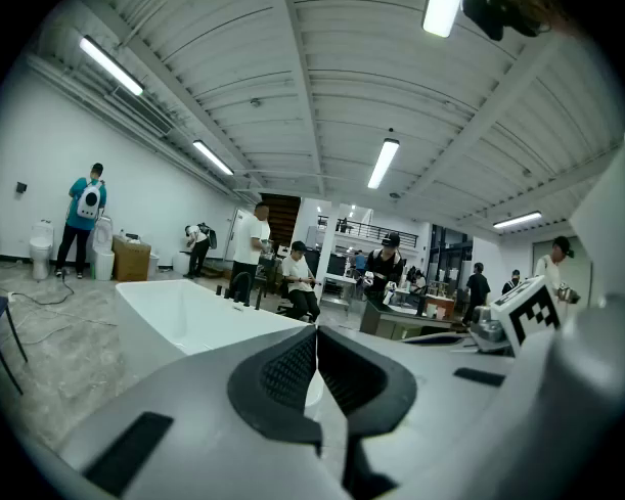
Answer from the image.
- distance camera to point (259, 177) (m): 3.74
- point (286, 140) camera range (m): 2.32
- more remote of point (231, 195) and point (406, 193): point (231, 195)
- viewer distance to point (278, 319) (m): 1.13
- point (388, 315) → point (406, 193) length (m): 3.07
